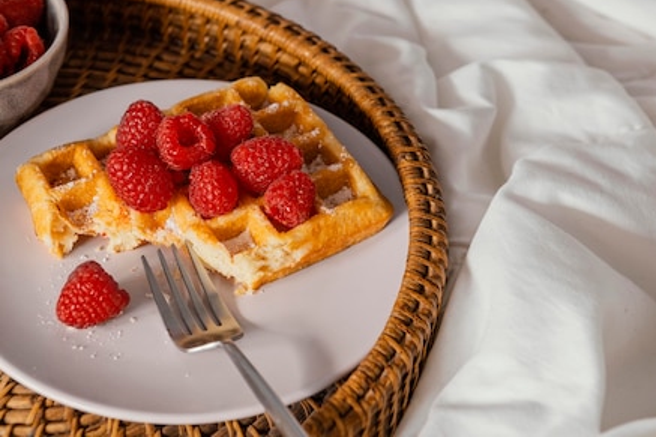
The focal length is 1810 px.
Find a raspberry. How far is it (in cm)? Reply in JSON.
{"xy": [90, 296], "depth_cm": 70.7}
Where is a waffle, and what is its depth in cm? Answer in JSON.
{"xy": [224, 238], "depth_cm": 74.4}
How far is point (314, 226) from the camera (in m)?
0.74
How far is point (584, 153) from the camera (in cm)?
78.9
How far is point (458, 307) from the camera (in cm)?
74.2
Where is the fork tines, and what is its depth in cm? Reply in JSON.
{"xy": [189, 302], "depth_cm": 71.9}
